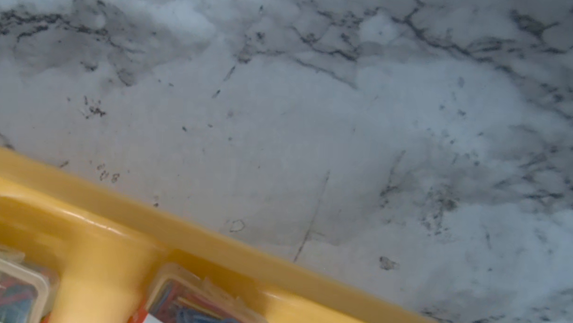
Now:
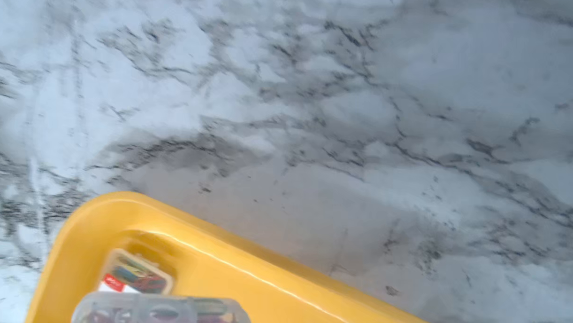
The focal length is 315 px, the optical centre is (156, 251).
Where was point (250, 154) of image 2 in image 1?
[170, 40]
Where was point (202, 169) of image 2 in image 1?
[86, 70]
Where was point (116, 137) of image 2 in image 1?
out of view
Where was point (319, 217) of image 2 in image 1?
[287, 154]
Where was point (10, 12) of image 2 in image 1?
out of view
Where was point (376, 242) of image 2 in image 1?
[369, 190]
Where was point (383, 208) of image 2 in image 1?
[382, 133]
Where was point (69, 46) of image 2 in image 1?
out of view
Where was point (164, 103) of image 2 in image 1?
out of view
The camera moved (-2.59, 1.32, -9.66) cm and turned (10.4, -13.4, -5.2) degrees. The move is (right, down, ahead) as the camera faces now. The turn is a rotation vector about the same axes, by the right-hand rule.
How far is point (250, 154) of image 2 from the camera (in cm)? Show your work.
In image 1: (170, 40)
Lens distortion: small, but non-square pixels can throw off triangulation
Depth ≈ 22.7 cm
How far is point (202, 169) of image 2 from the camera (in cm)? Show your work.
In image 1: (86, 70)
Lens distortion: small, but non-square pixels can throw off triangulation
Depth ≈ 23.7 cm
